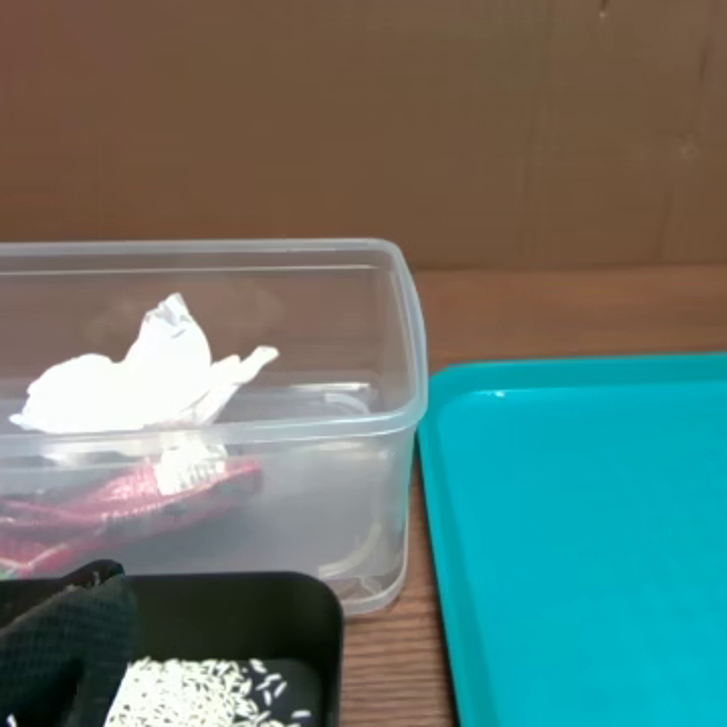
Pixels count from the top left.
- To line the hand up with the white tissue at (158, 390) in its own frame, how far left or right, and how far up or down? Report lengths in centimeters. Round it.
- Left 15cm, down 9cm.
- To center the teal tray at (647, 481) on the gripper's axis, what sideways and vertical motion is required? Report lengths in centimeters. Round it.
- Right 11cm, down 15cm.
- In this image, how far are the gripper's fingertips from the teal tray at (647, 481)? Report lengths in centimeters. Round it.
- ~30cm.
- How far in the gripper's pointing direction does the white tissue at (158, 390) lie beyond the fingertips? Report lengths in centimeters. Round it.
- ~23cm.
